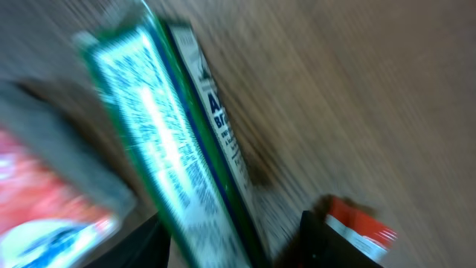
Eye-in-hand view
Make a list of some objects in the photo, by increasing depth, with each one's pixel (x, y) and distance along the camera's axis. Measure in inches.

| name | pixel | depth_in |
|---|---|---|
| pink plastic package | [44, 222] | 3.1 |
| red and white packet | [372, 238] | 4.7 |

